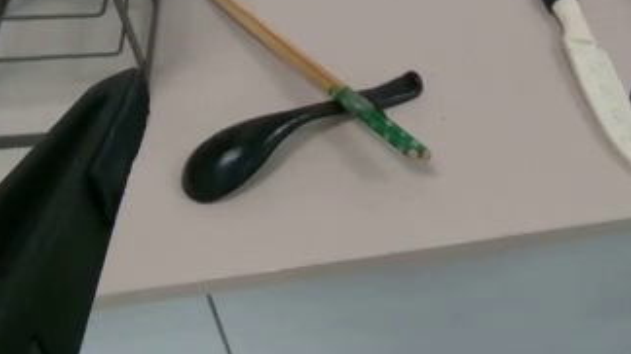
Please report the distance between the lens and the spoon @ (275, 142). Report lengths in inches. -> Its depth is about 14.5 in.
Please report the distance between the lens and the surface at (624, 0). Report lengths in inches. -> Its depth is about 18.5 in.
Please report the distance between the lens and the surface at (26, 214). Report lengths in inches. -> Its depth is about 3.6 in.
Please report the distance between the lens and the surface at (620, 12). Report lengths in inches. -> Its depth is about 18.2 in.
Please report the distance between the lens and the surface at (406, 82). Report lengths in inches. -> Its depth is about 16.2 in.
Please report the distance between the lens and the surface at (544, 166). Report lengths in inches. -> Its depth is about 14.8 in.
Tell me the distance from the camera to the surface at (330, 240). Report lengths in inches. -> Looks like 13.9 in.
